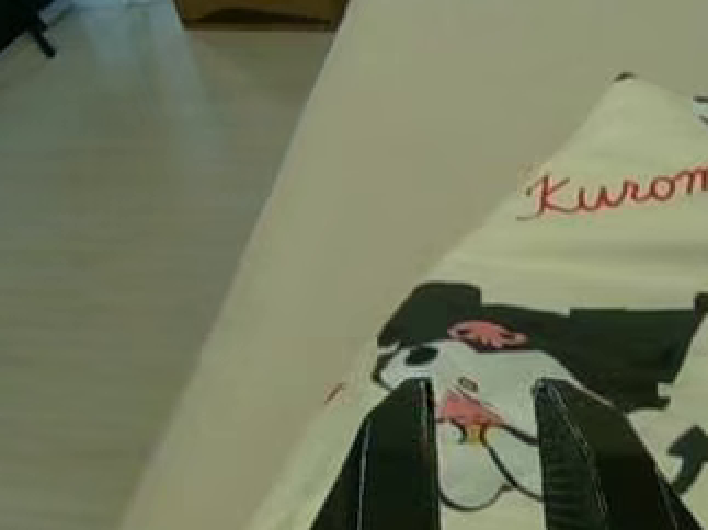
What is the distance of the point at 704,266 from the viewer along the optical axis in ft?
1.730

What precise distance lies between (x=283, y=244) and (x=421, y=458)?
2.160ft

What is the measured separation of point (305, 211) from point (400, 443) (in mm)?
681

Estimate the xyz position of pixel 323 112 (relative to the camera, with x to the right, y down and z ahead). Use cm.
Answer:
(-2.5, -14.4, 86.8)

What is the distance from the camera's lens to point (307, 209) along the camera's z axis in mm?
766

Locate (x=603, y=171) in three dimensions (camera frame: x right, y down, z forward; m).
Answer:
(0.172, -0.062, 0.596)

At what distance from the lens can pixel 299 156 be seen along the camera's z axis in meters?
0.830

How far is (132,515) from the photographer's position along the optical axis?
1.933 ft

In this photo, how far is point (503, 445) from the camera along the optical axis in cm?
38.5

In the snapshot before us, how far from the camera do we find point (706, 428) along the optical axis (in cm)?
40.7

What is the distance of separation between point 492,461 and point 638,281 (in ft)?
0.670

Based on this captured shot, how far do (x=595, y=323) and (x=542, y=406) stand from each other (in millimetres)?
407

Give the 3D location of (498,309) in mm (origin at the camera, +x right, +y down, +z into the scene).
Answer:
(86, 27, 511)

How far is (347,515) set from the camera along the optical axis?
0.272ft

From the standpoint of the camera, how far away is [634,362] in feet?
1.543

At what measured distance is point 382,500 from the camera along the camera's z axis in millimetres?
83
